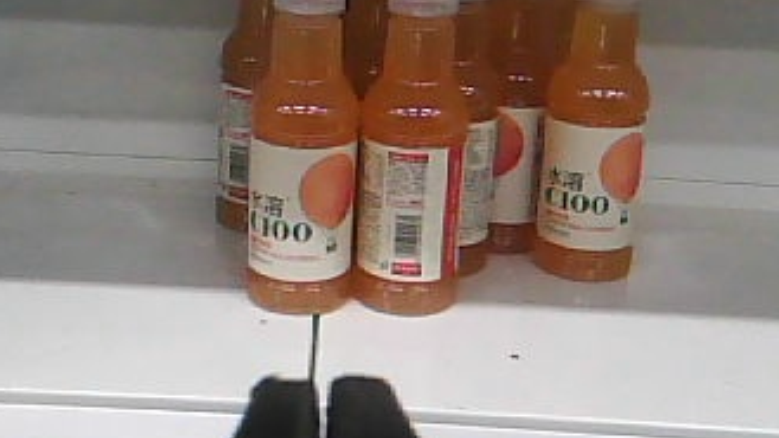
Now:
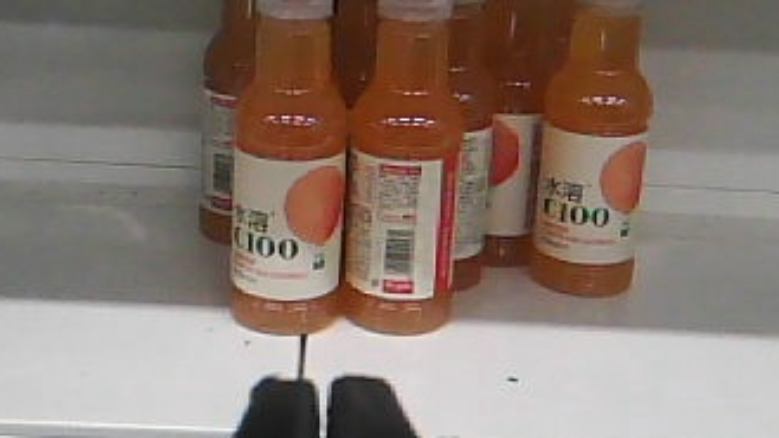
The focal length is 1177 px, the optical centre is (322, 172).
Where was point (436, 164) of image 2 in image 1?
[443, 152]
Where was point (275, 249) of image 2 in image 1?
[290, 233]
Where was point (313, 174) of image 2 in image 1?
[326, 161]
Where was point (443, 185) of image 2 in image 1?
[450, 173]
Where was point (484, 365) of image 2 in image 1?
[487, 344]
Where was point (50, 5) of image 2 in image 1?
[74, 4]
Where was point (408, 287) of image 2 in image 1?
[416, 270]
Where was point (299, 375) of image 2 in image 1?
[312, 351]
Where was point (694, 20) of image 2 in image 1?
[693, 18]
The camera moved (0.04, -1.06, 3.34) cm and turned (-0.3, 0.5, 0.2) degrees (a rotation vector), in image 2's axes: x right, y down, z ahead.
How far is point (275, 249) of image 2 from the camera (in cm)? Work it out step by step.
In image 1: (290, 233)
Lens distortion: small
Corrected for the turn = (290, 233) rotated by (0.3, -0.5, -0.2) degrees = (280, 227)
Parallax in y = 227 - 249 = -22 px
Pixels from centre = 227 - 172 = 55 px
Depth = (focal length * move down - pixels from centre * move ahead) / parallax = (1177 * (-1.06) - 55 * 3.34) / (-22) = (-1247.62 - 183.7) / (-22) = -1431.32 / (-22) = 65.1 cm
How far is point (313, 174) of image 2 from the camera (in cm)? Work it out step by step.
In image 1: (326, 161)
Lens distortion: small
Corrected for the turn = (326, 161) rotated by (0.3, -0.5, -0.2) degrees = (316, 155)
Parallax in y = 155 - 174 = -19 px
Pixels from centre = 155 - 172 = -17 px
Depth = (focal length * move down - pixels from centre * move ahead) / parallax = (1177 * (-1.06) - (-17) * 3.34) / (-19) = (-1247.62 - (-56.78)) / (-19) = -1190.84 / (-19) = 62.7 cm
